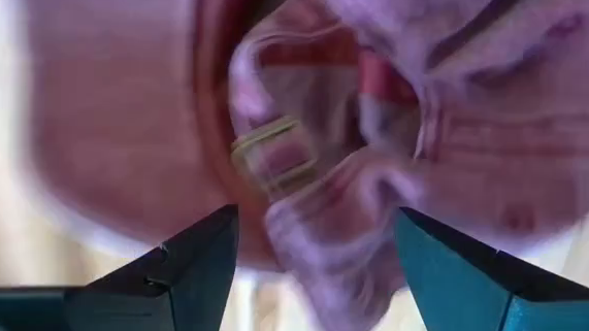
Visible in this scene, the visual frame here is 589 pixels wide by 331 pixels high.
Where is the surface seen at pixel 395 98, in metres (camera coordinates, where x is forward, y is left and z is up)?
(0.141, -0.043, 0.028)

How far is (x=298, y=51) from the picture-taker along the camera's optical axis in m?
0.131

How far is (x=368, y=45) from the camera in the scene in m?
0.136

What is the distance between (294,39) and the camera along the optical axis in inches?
5.07

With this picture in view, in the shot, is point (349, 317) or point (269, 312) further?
point (269, 312)

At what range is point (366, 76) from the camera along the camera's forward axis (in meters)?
0.139

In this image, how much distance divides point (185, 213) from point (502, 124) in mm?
149

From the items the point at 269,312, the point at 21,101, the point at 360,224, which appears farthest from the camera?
the point at 269,312

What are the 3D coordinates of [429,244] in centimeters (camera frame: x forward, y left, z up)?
(8.5, -3.5, -2.0)

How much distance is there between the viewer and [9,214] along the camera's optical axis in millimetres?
171

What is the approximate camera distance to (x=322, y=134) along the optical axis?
0.136 metres

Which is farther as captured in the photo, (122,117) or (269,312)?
(269,312)

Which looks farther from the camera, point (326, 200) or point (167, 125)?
point (167, 125)

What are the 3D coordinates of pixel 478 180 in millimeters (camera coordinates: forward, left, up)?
(136, -75, -6)

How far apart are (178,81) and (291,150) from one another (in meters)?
0.065

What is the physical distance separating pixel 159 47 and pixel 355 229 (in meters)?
0.114

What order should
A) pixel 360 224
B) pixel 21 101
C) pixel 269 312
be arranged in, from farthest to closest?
pixel 269 312
pixel 21 101
pixel 360 224

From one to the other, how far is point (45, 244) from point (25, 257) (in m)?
0.015

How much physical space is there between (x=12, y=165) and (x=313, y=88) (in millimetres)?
152

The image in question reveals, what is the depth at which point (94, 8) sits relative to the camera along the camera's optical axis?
0.458ft

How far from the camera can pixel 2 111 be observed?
0.506ft

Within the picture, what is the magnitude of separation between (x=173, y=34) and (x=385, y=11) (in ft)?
0.293

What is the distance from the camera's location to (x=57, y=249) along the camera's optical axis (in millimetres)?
178
